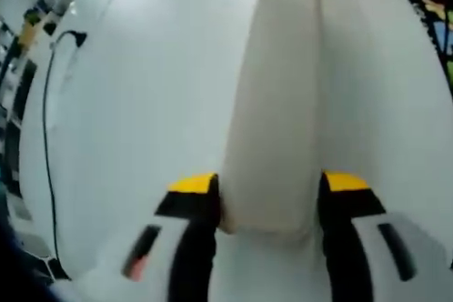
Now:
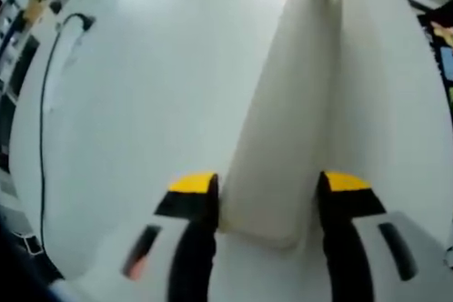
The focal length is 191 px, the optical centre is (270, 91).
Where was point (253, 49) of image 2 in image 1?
[239, 46]
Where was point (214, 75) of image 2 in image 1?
[203, 76]
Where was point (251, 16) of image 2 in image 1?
[236, 13]
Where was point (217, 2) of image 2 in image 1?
[202, 3]
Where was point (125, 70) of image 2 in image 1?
[119, 81]
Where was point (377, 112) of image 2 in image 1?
[372, 96]
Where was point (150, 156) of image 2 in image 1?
[149, 163]
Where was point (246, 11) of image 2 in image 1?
[231, 9]
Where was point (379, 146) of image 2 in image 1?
[378, 132]
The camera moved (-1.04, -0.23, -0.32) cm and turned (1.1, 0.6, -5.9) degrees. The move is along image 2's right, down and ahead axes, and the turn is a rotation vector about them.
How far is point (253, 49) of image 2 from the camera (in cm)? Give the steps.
Same point in image 1: (239, 46)
Lens distortion: small
Without the rotation = (239, 46) rotated by (-1.1, -0.6, 5.9) degrees = (242, 47)
Shift in x = 242 - 253 = -11 px
Pixels from centre = 242 - 270 = -28 px
Depth = (focal length · move right - pixels from centre · move ahead) / shift = (191 · (-1.04) - (-28) · (-0.32)) / (-11) = (-198.64 - 8.96) / (-11) = -207.6 / (-11) = 18.9 cm
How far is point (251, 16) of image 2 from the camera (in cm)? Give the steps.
Same point in image 1: (236, 13)
Lens distortion: too large to triangulate
Depth by eye ≈ 20.6 cm
